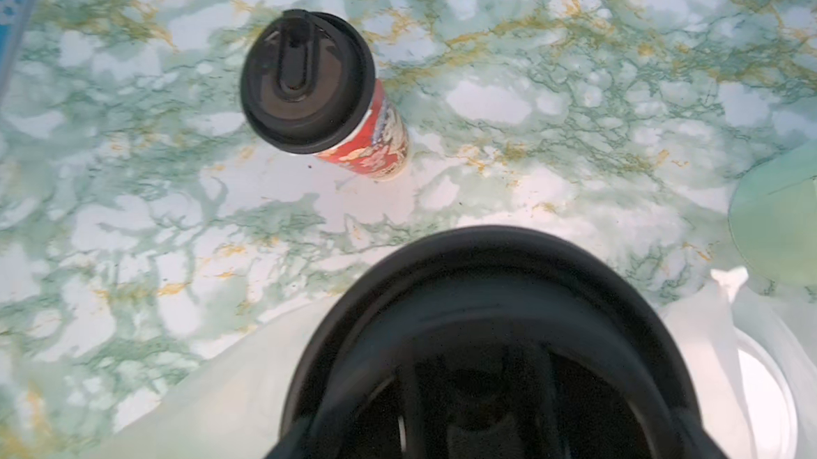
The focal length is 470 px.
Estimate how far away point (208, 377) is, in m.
0.43
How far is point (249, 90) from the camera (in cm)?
29.9
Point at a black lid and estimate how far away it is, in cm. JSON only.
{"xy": [309, 73], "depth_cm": 29.4}
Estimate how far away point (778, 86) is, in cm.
44.8
